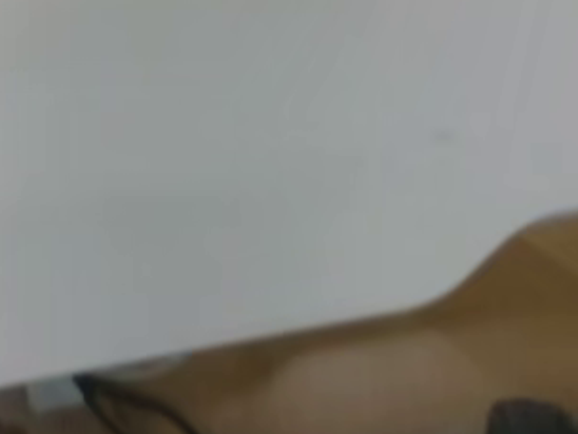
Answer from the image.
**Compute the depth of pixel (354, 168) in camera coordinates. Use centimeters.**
42.4 cm.

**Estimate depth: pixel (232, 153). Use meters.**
0.424 m.

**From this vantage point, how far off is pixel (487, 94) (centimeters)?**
43.0 cm.

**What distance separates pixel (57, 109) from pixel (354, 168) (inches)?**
4.4 in.

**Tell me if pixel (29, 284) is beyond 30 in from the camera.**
No.

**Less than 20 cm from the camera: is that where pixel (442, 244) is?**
No.

